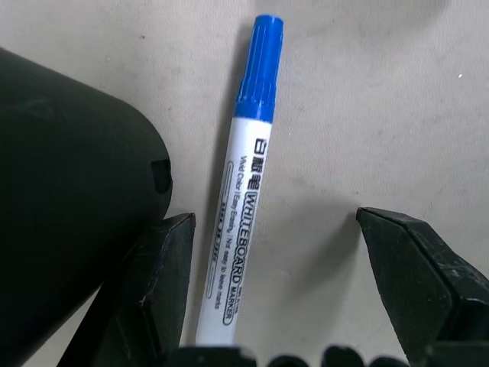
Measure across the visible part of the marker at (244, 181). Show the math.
Actual size: about 1.3 cm
Opposite edges: (222, 177), (261, 184)
Size in the image = sqrt((261 - 222)^2 + (184 - 177)^2) = 40 px
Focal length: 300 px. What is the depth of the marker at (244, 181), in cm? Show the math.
Depth = focal length * actual size / size in the image = 300 * 1.3 / 40 = 9.8 cm
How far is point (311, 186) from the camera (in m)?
0.107
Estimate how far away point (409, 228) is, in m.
0.076
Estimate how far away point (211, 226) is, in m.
0.113
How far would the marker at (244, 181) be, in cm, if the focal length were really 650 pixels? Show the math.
Depth = focal length * actual size / size in the image = 650 * 1.3 / 40 = 21.1 cm
